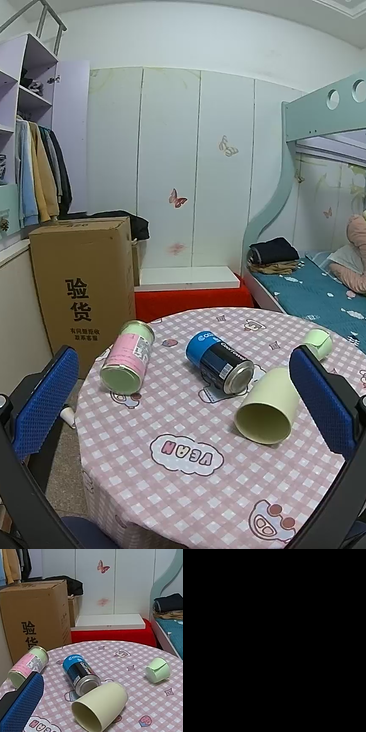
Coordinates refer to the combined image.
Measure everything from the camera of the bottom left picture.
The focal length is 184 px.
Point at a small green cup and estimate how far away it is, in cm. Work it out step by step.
Location: (157, 670)
Edges: (145, 675), (168, 665)
Span in the image = sqrt((168 - 145)^2 + (675 - 665)^2) = 25 px
Physical span ≈ 6.5 cm
Depth = focal length * physical span / span in the image = 184 * 6.5 / 25 = 47.8 cm
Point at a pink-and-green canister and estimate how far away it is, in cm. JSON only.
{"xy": [27, 666], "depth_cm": 42.7}
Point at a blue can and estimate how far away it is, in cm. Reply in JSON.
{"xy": [80, 672], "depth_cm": 41.2}
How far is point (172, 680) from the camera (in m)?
0.473
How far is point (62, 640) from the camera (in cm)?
126.2
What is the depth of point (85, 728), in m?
0.322
